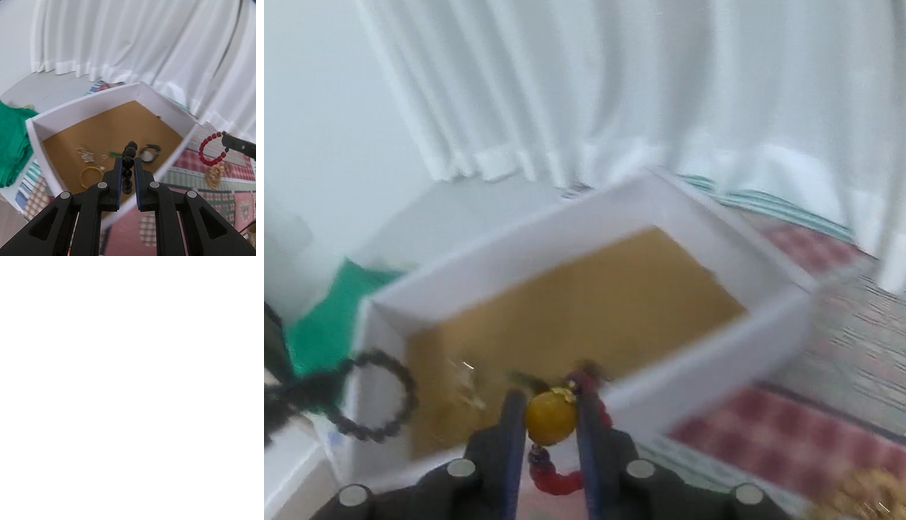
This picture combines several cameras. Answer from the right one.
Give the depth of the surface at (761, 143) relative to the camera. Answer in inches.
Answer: Depth: 19.8in.
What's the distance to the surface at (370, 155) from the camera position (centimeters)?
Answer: 86.2cm.
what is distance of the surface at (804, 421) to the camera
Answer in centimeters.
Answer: Around 27.3cm.
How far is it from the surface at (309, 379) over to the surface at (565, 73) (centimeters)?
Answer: ~64.5cm
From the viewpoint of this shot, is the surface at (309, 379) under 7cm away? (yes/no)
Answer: no
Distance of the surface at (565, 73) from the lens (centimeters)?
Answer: The surface at (565, 73) sits about 62.0cm away.
